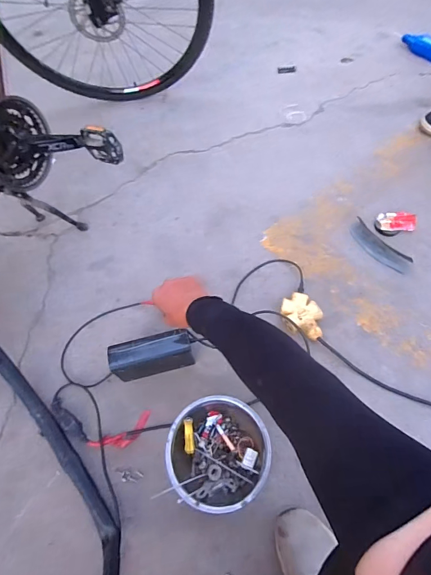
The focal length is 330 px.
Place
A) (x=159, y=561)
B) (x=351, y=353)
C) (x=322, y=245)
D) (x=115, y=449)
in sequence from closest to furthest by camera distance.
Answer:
(x=159, y=561), (x=115, y=449), (x=351, y=353), (x=322, y=245)

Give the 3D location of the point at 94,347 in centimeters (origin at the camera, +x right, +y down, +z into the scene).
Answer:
(-28.0, 13.9, 77.3)

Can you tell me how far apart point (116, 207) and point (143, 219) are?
0.10 m

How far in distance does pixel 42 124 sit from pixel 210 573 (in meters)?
0.97

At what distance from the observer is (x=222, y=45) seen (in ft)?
4.42

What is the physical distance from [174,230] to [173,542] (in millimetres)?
705

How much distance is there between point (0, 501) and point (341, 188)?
1.09 m

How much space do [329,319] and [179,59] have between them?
1.03 meters

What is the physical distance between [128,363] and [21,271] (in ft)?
1.46

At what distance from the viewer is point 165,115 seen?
122.3 cm

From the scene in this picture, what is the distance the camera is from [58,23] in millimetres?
1004

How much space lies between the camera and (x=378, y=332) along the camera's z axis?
0.76 meters

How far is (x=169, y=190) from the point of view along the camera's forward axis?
3.320 feet

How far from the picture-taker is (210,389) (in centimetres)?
73.8

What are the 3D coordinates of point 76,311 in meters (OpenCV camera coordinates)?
(-0.345, 0.061, 0.825)

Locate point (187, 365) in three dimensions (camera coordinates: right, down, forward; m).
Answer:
(-0.061, 0.170, 0.725)

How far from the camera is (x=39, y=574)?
1.870 ft

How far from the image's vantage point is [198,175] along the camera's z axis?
1.04m

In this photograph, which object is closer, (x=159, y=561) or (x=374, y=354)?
(x=159, y=561)

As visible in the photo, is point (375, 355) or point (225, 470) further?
point (375, 355)

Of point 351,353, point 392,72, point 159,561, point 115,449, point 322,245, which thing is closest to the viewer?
point 159,561

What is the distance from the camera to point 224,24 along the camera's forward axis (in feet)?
4.59
